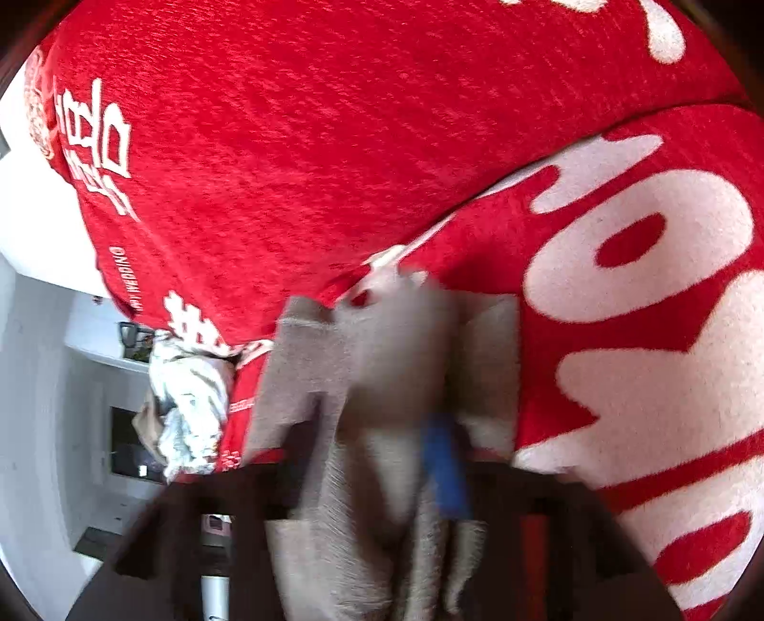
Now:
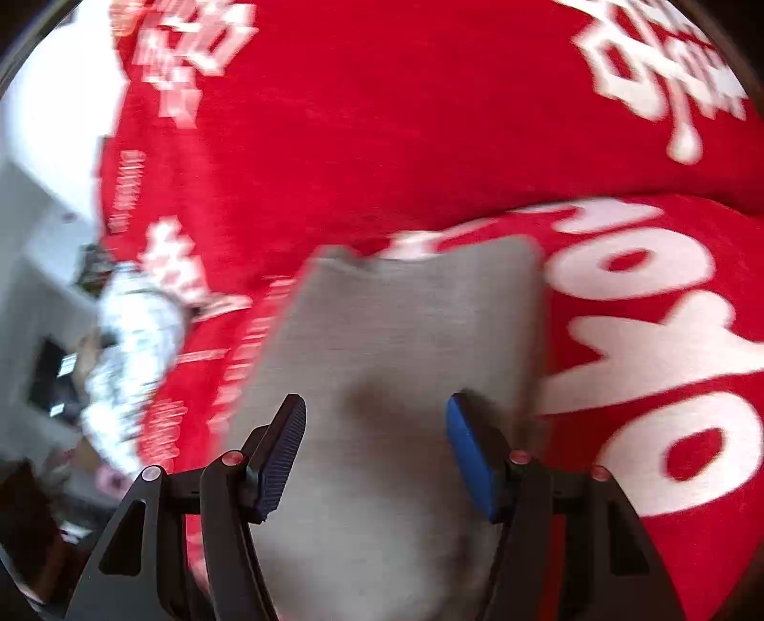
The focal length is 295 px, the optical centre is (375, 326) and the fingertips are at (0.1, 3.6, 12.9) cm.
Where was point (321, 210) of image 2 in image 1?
[275, 269]
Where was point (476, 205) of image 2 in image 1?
[427, 207]
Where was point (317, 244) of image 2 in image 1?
[289, 296]
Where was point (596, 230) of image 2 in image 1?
[582, 196]
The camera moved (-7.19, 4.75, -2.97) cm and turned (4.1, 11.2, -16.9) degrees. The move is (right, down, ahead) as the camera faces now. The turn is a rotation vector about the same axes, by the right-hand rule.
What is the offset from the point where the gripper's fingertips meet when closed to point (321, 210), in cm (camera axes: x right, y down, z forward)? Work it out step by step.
In image 1: (275, 269)
Lens distortion: small
With the camera's turn undone = (275, 269) rotated by (-4.1, -11.2, 16.9) degrees = (228, 249)
Shift in x = 228 - 321 = -93 px
Pixels from centre = 228 - 375 = -147 px
Depth = (focal length * move right - pixels from centre * move ahead) / shift = (295 * (-7.19) - (-147) * (-2.97)) / (-93) = (-2121.05 - 436.59) / (-93) = -2557.64 / (-93) = 27.5 cm
Right of the camera ~ -5.4 cm
Down from the camera ~ -11.5 cm
From the fingertips = (right, down, depth) - fingertips = (-5.4, -11.5, 27.5) - (0.1, 3.6, 12.9) = (-5.5, -15.1, 14.6) cm
Is that point where the fingertips would close? no
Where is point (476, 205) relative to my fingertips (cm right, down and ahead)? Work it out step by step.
In image 1: (427, 207)
Lens distortion: too large to triangulate
Depth ~ 23.2 cm
Right of the camera ~ 8.9 cm
Down from the camera ~ -10.6 cm
From the fingertips = (right, down, depth) - fingertips = (8.9, -10.6, 23.2) - (0.1, 3.6, 12.9) = (8.8, -14.2, 10.3) cm
Is that point where the fingertips would close? no
